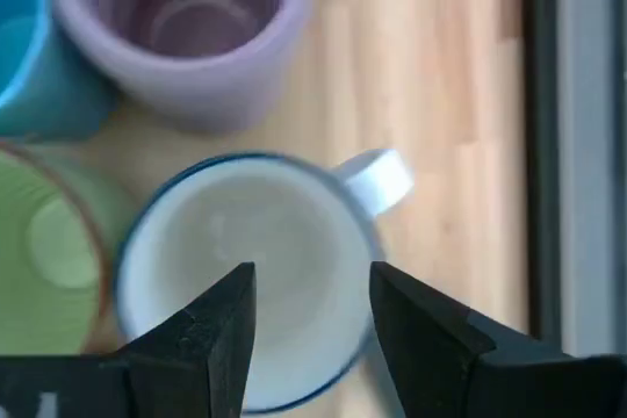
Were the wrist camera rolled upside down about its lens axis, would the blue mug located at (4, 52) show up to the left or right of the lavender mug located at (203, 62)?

Right

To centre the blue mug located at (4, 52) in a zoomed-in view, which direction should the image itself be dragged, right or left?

Right

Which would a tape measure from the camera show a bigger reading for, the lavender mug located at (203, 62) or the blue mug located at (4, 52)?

The blue mug

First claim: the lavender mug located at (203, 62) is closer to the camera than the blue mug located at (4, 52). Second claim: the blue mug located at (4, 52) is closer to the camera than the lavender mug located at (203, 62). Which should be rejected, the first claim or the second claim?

The second claim

